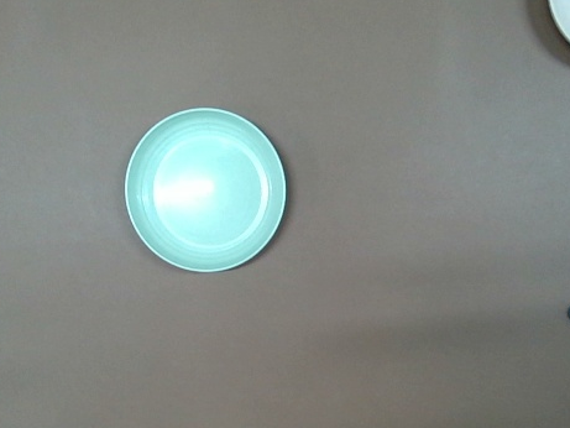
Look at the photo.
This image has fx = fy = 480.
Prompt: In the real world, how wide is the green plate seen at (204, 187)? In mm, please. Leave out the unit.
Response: 199

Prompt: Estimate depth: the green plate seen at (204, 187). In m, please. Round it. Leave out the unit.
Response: 0.61

